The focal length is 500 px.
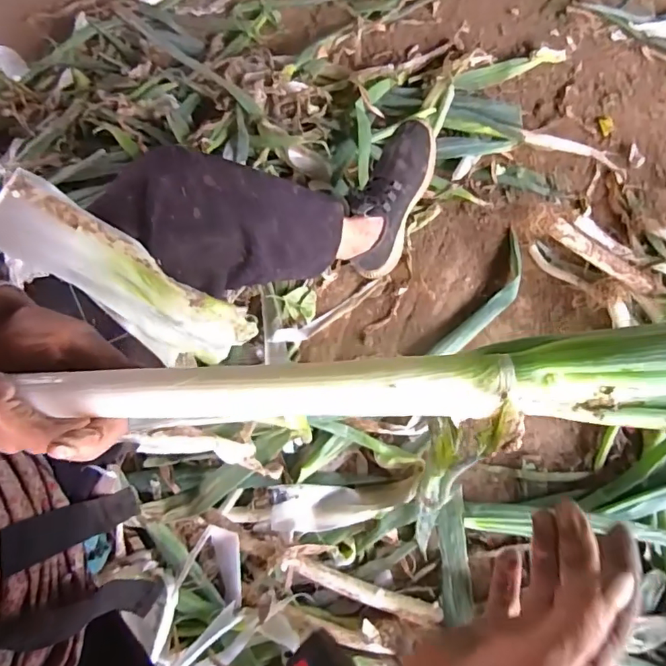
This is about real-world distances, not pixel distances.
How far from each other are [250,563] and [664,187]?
95.9 centimetres

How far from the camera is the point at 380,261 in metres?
0.828

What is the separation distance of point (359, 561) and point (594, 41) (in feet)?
3.582

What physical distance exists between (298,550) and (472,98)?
0.844 metres

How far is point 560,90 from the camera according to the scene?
1010mm

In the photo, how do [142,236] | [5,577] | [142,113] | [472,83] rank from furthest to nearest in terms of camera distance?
[472,83]
[142,113]
[142,236]
[5,577]

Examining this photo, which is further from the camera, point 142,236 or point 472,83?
point 472,83

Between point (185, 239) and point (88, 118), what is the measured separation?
0.564m

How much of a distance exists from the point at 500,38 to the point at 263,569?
1089 millimetres

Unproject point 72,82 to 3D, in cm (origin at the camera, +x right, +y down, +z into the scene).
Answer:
(-49.8, -47.7, 95.9)

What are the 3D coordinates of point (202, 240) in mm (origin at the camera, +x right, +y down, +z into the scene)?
(-128, -90, 491)

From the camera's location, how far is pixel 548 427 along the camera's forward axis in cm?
78.8

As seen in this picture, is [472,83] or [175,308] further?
[472,83]

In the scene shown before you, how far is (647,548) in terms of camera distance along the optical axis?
0.708 metres

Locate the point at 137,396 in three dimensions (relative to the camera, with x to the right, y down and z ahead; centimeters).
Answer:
(-10.2, 3.3, 25.8)

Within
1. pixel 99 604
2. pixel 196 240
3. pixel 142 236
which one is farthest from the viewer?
pixel 196 240

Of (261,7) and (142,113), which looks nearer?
(142,113)

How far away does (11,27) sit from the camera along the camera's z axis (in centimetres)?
105.1

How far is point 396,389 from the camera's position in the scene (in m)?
0.256

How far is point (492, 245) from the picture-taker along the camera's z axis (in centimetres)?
88.2

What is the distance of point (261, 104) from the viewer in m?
0.903

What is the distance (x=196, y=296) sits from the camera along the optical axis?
18.16 inches

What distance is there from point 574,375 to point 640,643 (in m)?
0.599
